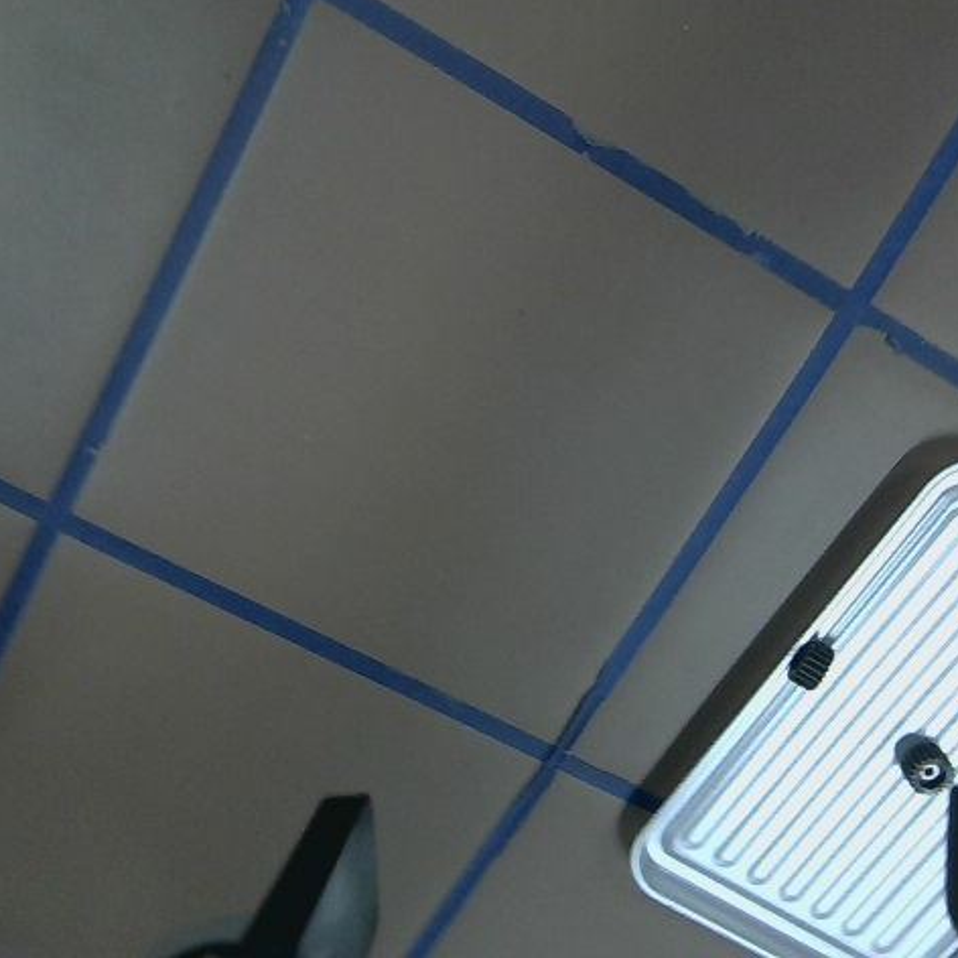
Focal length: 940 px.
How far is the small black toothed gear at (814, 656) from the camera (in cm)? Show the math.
Actual span ≈ 2.3 cm
Endpoints: (797, 684), (824, 641)
Span in pixels = √((824 - 797)² + (684 - 641)²) = 51 px
Distance = focal length · actual span / span in pixels = 940 · 2.3 / 51 = 42.4 cm
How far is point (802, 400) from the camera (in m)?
0.386
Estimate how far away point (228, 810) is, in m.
0.436
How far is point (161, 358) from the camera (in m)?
0.373
